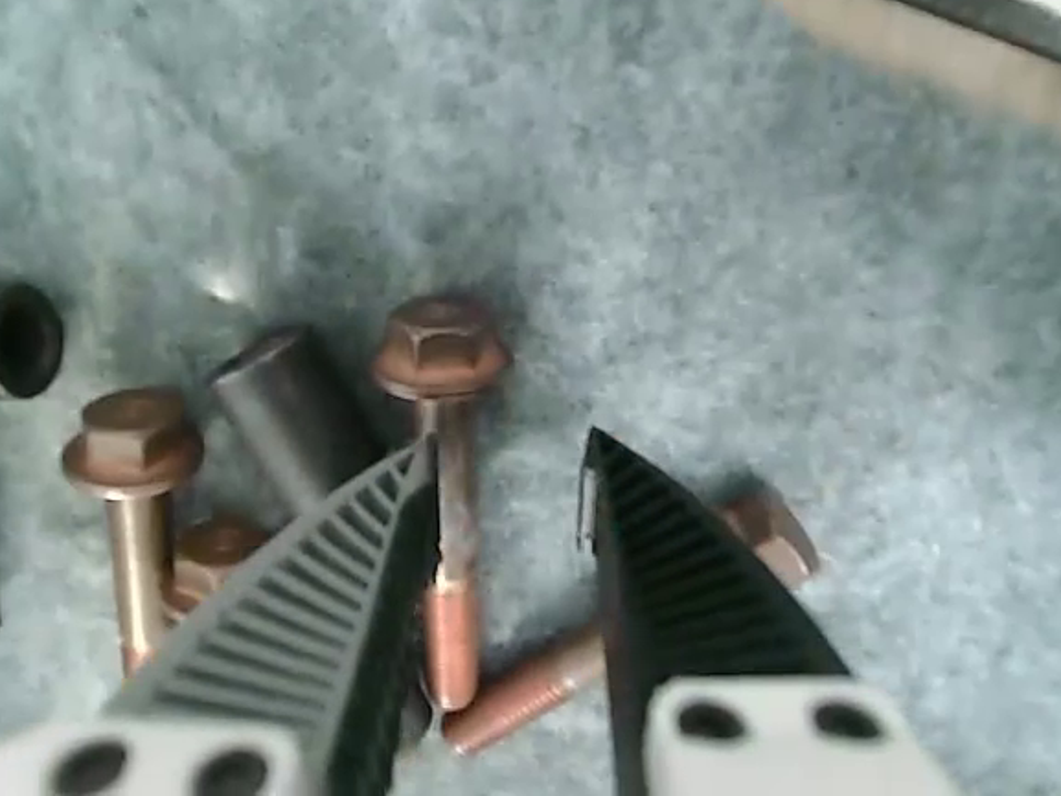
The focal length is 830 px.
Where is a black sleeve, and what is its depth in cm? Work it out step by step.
Pixel: (291, 412)
Endpoints: (249, 448), (343, 383)
Span in pixels = sqrt((343 - 249)^2 + (448 - 383)^2) = 114 px
Physical span ≈ 1.7 cm
Depth = focal length * physical span / span in pixels = 830 * 1.7 / 114 = 12.4 cm
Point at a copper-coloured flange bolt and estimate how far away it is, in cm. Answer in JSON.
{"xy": [444, 357], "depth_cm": 11.7}
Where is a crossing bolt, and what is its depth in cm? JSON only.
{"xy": [543, 682], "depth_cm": 14.4}
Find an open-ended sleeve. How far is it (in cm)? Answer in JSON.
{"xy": [0, 342], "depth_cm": 12.3}
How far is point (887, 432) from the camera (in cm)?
12.6
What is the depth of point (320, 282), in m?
0.128
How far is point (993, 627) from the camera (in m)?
0.135
